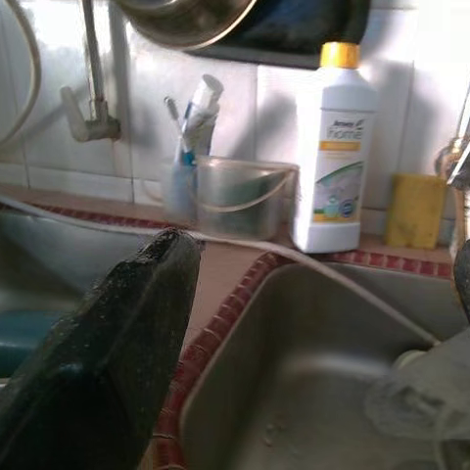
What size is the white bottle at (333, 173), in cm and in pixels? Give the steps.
Real size: about 22.3 cm
Endpoints: (330, 252), (340, 44)
Size in pixels = sqrt((340 - 330)^2 + (252 - 44)^2) = 208 px
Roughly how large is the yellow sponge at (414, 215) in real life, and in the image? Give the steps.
Real size: about 8.8 cm
Endpoints: (410, 246), (421, 175)
Size in pixels = sqrt((421 - 410)^2 + (246 - 175)^2) = 72 px
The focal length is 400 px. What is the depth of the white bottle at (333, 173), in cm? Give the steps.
Depth = focal length * real size / size in pixels = 400 * 22.3 / 208 = 42.9 cm
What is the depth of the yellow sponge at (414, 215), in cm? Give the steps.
Depth = focal length * real size / size in pixels = 400 * 8.8 / 72 = 48.9 cm
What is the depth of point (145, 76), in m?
0.533
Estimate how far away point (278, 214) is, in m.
0.461
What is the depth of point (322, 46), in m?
0.437
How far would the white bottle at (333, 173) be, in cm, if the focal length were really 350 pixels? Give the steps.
Depth = focal length * real size / size in pixels = 350 * 22.3 / 208 = 37.5 cm
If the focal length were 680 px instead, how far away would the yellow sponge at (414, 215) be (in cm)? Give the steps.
Depth = focal length * real size / size in pixels = 680 * 8.8 / 72 = 83.1 cm
